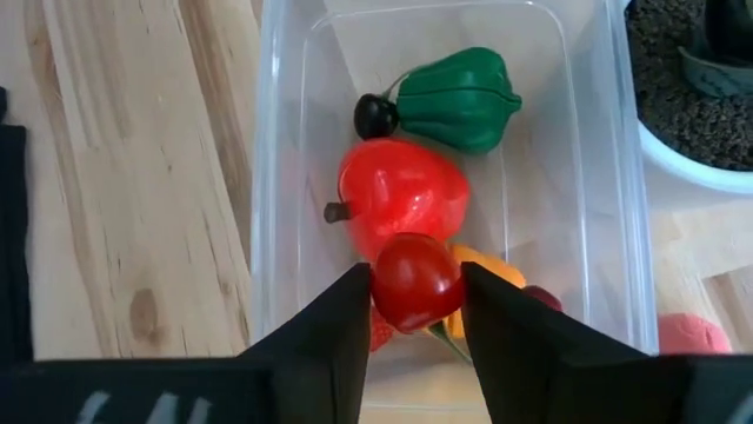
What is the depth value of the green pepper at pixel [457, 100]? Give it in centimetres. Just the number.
17.0
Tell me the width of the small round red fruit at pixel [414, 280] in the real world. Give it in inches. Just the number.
0.9
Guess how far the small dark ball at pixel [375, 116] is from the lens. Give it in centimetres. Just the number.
19.1
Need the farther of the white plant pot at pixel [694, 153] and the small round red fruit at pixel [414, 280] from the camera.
white plant pot
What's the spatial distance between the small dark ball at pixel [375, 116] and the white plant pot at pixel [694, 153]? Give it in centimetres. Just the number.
13.0
